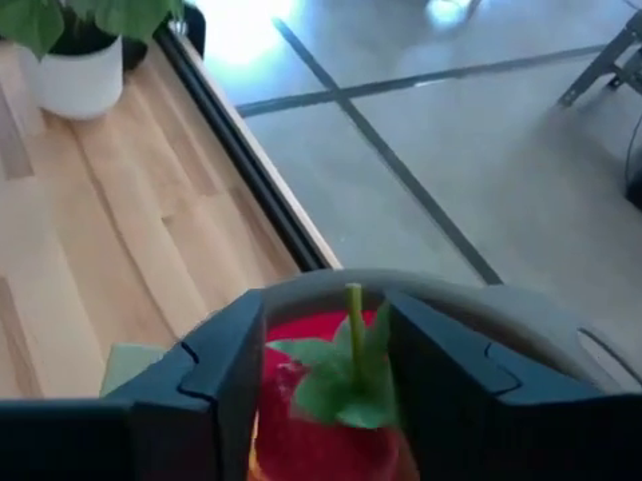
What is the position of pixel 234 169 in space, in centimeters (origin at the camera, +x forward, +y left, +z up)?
(45.8, 9.2, 7.6)

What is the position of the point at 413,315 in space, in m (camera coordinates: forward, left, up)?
(0.089, -0.018, -0.015)

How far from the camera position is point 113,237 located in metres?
0.371

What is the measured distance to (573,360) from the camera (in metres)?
0.171

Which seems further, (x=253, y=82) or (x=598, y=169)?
(x=598, y=169)

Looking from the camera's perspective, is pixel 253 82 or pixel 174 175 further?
pixel 253 82

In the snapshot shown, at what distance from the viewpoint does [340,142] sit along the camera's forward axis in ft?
6.001

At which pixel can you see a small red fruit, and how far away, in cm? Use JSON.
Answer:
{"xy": [289, 392], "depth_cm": 9.7}

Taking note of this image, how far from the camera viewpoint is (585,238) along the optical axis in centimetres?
195.6

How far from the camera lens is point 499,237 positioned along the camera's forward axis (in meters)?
1.801

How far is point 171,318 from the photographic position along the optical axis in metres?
0.348

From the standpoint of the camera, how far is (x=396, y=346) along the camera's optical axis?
0.095 meters

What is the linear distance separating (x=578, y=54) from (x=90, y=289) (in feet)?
11.739

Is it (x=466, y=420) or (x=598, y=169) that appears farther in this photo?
(x=598, y=169)

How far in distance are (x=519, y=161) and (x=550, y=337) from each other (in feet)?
7.151

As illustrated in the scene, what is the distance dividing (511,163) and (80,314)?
211.9 cm

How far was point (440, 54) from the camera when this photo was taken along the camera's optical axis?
250.4cm

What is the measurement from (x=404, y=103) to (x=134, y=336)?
2.018 metres
